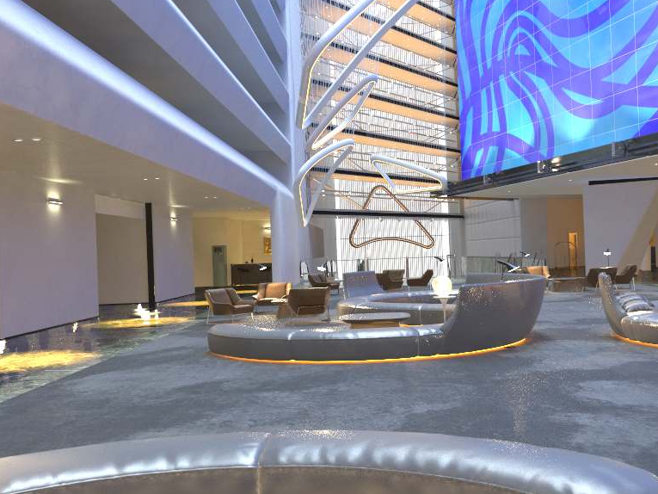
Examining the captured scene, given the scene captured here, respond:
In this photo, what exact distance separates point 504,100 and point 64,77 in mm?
28009

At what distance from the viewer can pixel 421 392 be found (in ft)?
26.1

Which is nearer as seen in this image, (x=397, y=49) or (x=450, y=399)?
(x=450, y=399)

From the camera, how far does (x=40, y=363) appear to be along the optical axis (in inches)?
464

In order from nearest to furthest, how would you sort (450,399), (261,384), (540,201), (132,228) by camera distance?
(450,399) < (261,384) < (132,228) < (540,201)

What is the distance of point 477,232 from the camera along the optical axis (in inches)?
2172

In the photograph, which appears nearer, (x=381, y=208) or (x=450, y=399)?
(x=450, y=399)

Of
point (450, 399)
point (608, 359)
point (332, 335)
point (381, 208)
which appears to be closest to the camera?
point (450, 399)

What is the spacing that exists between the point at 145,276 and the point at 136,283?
1.32ft

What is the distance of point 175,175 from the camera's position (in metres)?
18.1

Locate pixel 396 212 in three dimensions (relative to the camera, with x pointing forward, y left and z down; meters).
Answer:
(51.64, -4.63, -2.37)

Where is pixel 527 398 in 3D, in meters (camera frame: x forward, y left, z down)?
(7.39, -1.95, 1.48)

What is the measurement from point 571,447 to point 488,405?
162cm

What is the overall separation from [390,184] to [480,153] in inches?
193

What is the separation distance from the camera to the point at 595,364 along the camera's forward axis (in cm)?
920

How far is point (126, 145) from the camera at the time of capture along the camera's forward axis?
1374cm

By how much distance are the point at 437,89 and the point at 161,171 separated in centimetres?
4554

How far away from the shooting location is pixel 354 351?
1019 cm

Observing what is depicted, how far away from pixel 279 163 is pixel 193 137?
21.4 m

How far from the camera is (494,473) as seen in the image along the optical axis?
3736 mm

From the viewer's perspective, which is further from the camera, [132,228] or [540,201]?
[540,201]

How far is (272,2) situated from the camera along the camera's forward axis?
128 feet

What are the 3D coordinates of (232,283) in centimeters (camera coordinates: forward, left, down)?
(3890, 486, 185)
